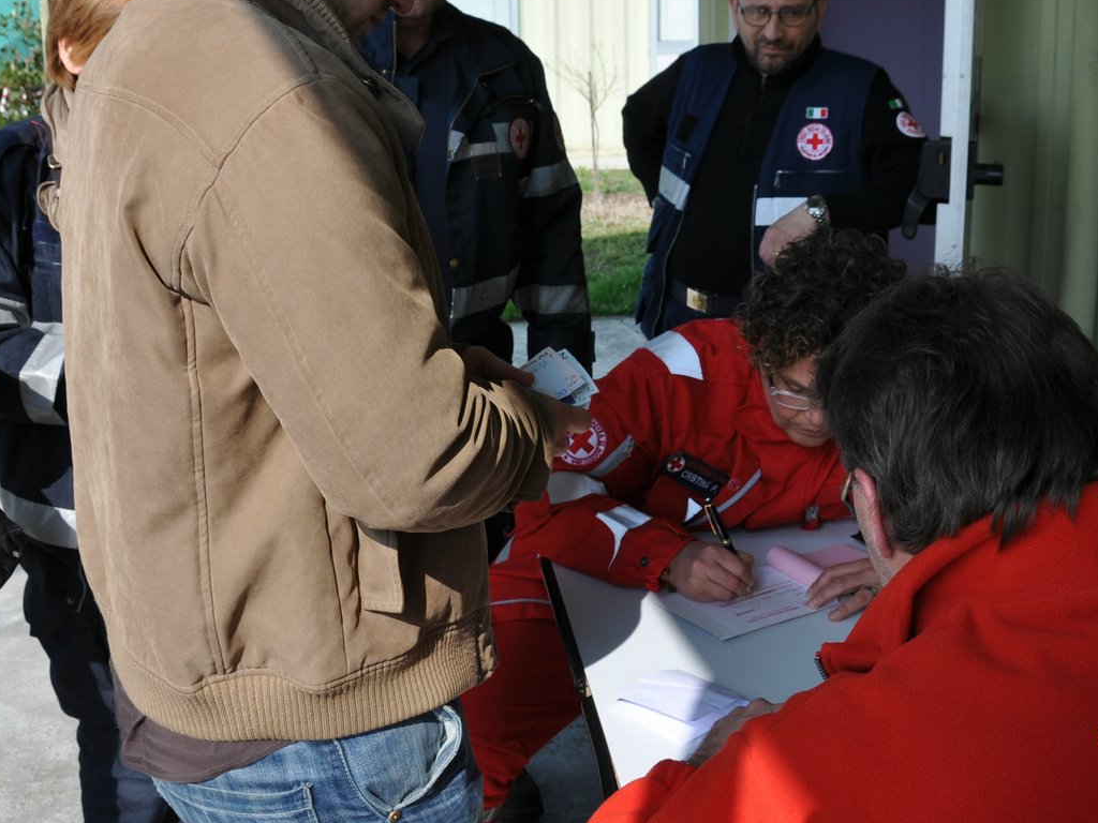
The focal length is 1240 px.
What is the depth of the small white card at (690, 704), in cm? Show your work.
Edge pixels: (616, 697), (747, 702)
Real span ≈ 17.9 cm
Span in the image = √((747 − 616)² + (702 − 697)²) = 131 px
Depth = focal length × real span ÷ span in the image = 1240 × 17.9 ÷ 131 = 169.4 cm
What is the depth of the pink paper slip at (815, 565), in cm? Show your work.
Edge pixels: (766, 560), (867, 559)
Real span ≈ 17.7 cm
Span in the image = √((867 − 766)² + (560 − 559)²) = 101 px
Depth = focal length × real span ÷ span in the image = 1240 × 17.7 ÷ 101 = 217.3 cm
